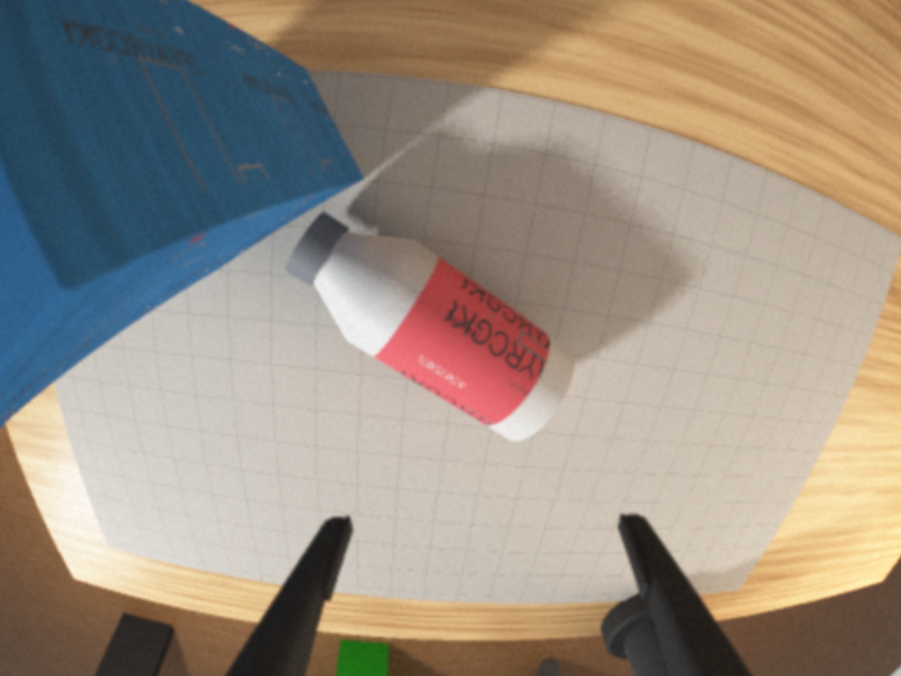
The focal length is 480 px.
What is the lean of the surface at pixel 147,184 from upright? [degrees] about 0 deg
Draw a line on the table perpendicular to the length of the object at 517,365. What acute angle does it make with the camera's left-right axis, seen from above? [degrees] about 51 deg
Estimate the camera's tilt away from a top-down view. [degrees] about 21 deg
